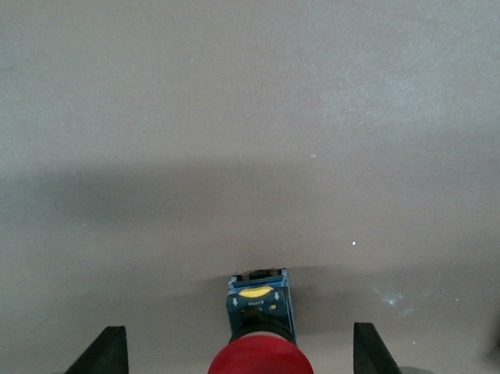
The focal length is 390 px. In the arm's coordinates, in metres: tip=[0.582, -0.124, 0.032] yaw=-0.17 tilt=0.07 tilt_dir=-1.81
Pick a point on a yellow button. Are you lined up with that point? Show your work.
Yellow button: at (259, 292)
Going straight down, the gripper lands at: (242, 333)
Offset right in the image ≈ 0.008 m
Offset up in the image ≈ 0.015 m
Image right, in the arm's axes = (cos(yaw), sin(yaw)) = (cos(-0.17), sin(-0.17)) = (0.986, -0.169)
Image up, in the arm's axes = (-sin(yaw), cos(yaw)) = (0.169, 0.986)
Move = offset right × image right + offset up × image up = 0.008 × (0.986, -0.169) + 0.015 × (0.169, 0.986) = (0.010, 0.013) m
Target = tip + move = (0.582, -0.124) + (0.010, 0.013) = (0.592, -0.111) m
Distance to move = √(0.010² + 0.013²) = 0.016 m
Lined up (within 0.02 m)? 0.016 < 0.02, so yes
